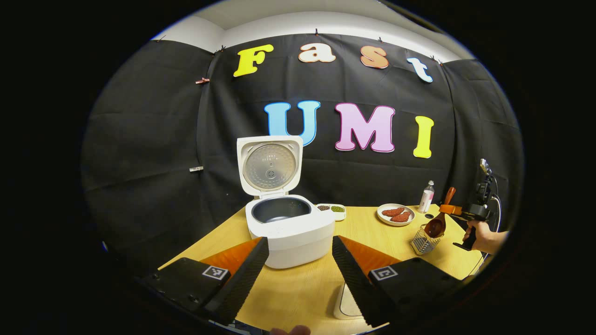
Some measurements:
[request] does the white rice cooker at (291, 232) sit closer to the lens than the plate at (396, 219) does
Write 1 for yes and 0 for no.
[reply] 1
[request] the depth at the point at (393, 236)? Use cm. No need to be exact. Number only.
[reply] 45
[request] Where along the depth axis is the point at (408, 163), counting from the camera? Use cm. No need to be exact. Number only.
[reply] 72
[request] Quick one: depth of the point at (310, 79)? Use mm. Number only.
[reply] 722
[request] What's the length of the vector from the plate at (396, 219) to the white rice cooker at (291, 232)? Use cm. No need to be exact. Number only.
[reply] 53
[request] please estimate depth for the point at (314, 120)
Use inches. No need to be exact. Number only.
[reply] 31
